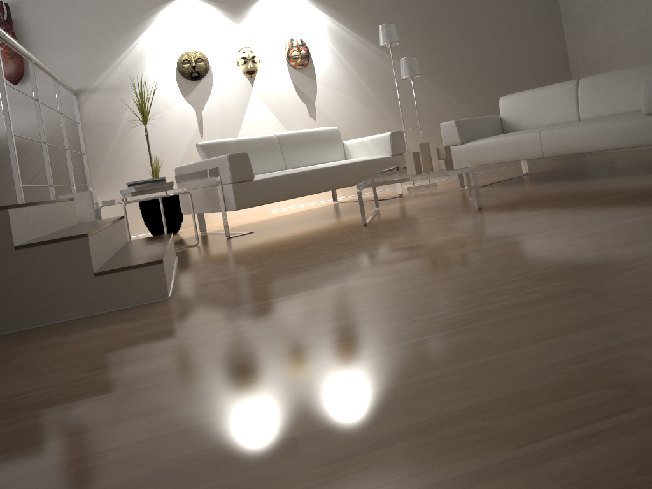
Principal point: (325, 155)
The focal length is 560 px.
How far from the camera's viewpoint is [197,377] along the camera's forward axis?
121 centimetres

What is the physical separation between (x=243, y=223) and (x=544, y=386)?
4104mm

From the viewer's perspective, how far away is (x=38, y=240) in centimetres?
214

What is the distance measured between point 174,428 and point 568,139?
3485 millimetres

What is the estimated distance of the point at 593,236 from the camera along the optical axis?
1978mm

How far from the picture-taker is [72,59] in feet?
17.6

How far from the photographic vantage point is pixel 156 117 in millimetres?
5527

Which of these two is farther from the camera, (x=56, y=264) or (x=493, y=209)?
(x=493, y=209)

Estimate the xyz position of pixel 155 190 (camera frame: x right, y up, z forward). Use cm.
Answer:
(-114, -23, 374)

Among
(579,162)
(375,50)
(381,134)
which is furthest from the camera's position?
(375,50)

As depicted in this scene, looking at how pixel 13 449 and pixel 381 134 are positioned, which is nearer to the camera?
pixel 13 449

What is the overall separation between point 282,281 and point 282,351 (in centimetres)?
81

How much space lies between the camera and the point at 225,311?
1774 mm

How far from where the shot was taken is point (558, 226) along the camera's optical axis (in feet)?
7.45

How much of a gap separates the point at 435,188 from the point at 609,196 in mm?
2360

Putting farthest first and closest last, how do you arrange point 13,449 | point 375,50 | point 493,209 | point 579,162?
point 375,50 → point 579,162 → point 493,209 → point 13,449

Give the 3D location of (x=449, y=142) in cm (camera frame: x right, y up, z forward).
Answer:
(102, 11, 461)

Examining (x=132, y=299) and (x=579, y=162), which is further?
(x=579, y=162)

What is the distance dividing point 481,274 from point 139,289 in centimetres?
126

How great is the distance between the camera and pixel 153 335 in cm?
163

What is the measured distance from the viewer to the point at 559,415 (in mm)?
809

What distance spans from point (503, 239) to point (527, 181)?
237 cm

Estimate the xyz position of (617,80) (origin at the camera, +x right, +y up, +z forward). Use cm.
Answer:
(218, 56, 415)
